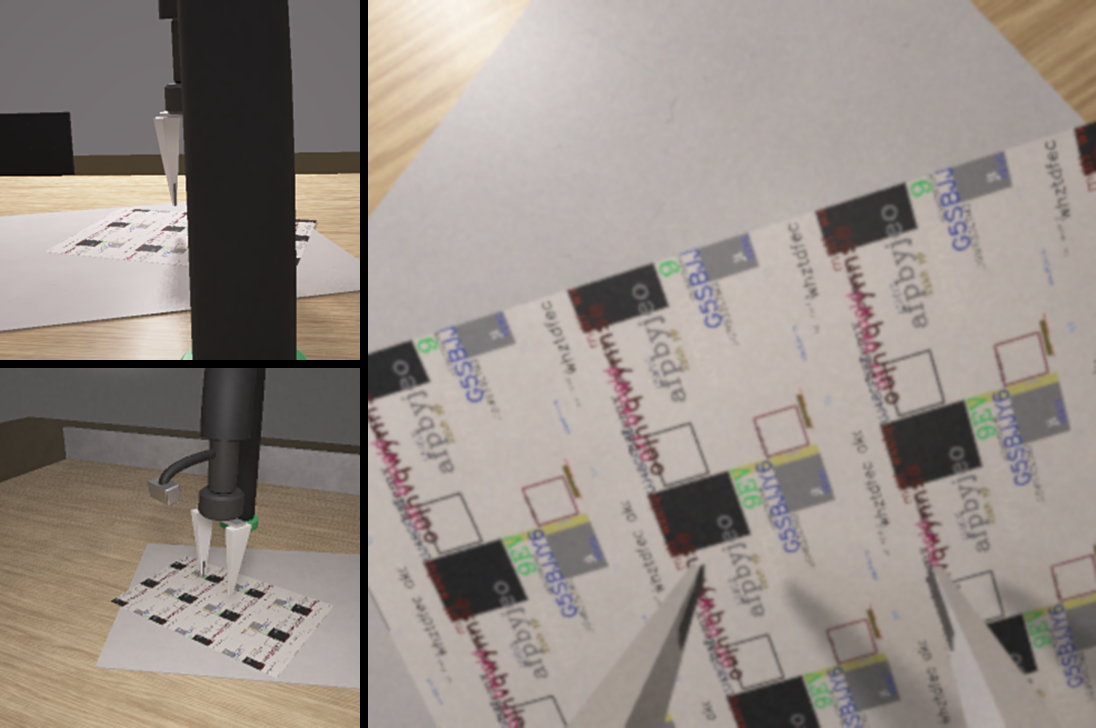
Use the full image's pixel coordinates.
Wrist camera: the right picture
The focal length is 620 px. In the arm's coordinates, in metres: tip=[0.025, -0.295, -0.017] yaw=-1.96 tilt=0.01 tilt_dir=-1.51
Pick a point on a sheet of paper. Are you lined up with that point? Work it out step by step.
Sheet of paper: at (821, 462)
Where the gripper would land: (816, 521)
Offset right in the picture ≈ 0.002 m
Offset up in the picture ≈ 0.021 m
Picture right, in the arm's axes = (cos(yaw), sin(yaw)) = (cos(-1.96), sin(-1.96)) = (-0.379, -0.925)
Picture up, in the arm's axes = (-sin(yaw), cos(yaw)) = (0.925, -0.379)
Move = offset right × picture right + offset up × picture up = 0.002 × (-0.379, -0.925) + 0.021 × (0.925, -0.379) = (0.019, -0.010) m
Target = tip + move = (0.025, -0.295) + (0.019, -0.010) = (0.044, -0.305) m
Length of the move = √(0.019² + (-0.010)²) = 0.021 m
Lined up (within 0.02 m)? 0.021 ≥ 0.02, so no
